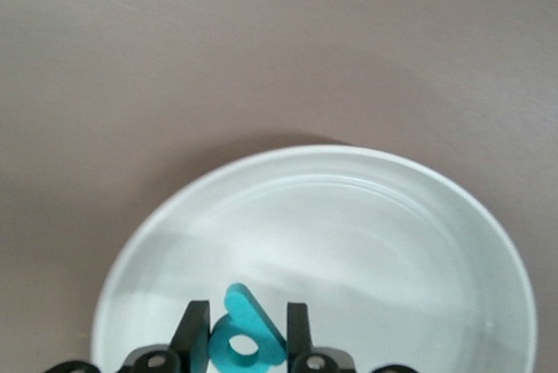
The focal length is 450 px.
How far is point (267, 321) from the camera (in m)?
0.149
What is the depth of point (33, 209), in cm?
20.2
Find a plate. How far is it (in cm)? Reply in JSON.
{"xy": [409, 276], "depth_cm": 21.0}
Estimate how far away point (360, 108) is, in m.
0.200
